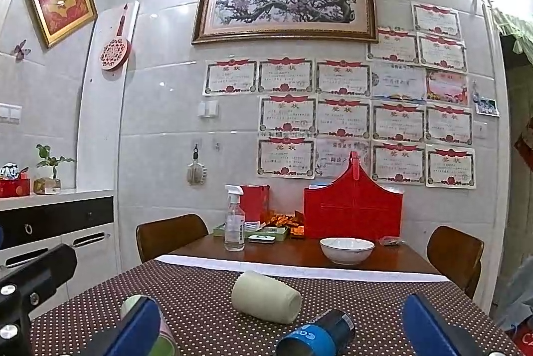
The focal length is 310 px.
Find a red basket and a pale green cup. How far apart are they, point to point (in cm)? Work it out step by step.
Red basket: at (353, 208), depth ≈ 123.6 cm
Pale green cup: at (265, 297), depth ≈ 49.9 cm
Offset across the image ≈ 35.5 cm
Depth offset = 123.6 - 49.9 = 73.7 cm
Distance = √(offset across the image² + depth offset²) = √(35.5² + 73.7²) = 81.8 cm
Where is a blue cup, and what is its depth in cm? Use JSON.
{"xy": [315, 346], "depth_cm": 34.1}
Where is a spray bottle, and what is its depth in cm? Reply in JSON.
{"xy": [234, 227], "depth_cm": 102.1}
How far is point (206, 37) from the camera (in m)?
1.439
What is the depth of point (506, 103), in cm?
125.8
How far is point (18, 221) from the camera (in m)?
0.908
